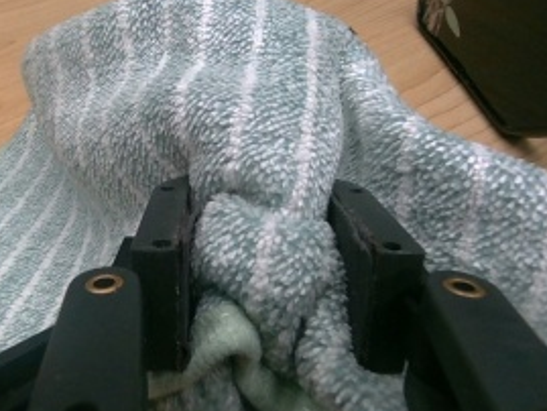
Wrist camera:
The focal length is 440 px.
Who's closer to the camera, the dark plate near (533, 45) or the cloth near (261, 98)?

the cloth

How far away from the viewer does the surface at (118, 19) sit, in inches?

~4.1in

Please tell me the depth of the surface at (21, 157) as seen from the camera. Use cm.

~16.5cm

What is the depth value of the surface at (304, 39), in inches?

~4.1in

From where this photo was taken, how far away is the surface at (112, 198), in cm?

~11.0cm

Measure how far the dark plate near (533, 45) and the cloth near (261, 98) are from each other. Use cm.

~12.8cm

